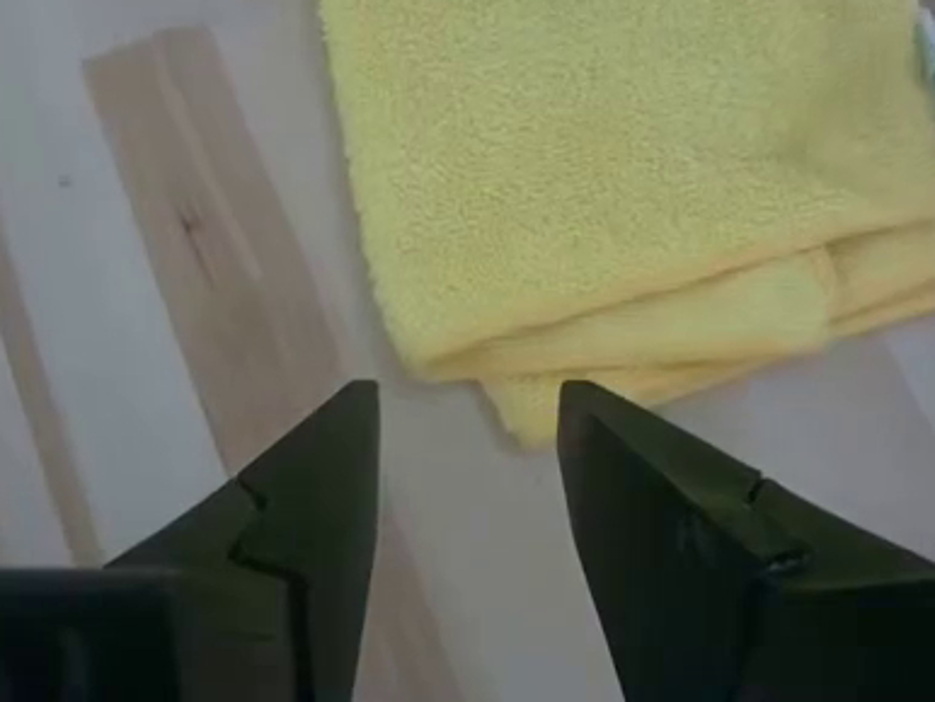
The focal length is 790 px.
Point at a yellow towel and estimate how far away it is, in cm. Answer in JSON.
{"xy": [674, 194], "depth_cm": 21.0}
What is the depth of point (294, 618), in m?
0.06
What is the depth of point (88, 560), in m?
0.20
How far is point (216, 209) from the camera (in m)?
0.22
